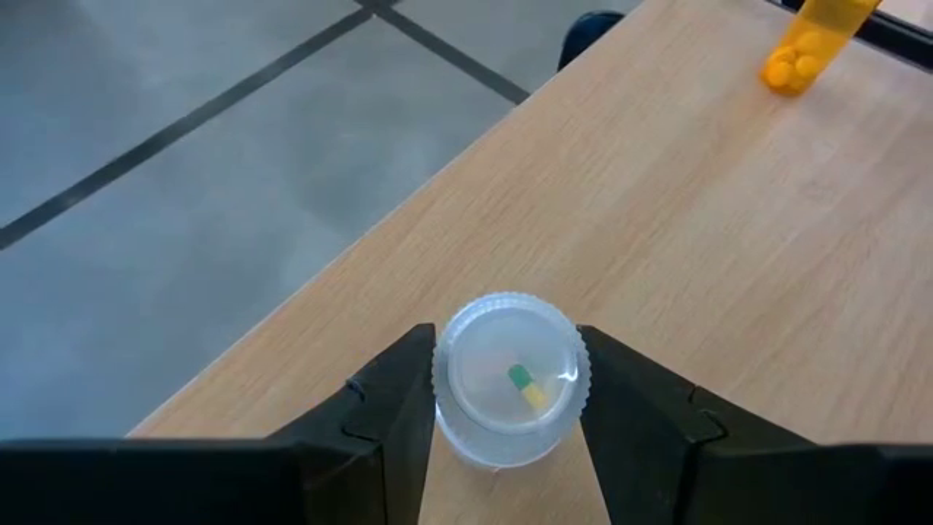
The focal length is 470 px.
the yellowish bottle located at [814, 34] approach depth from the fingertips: 15 cm
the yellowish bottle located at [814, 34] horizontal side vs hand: right
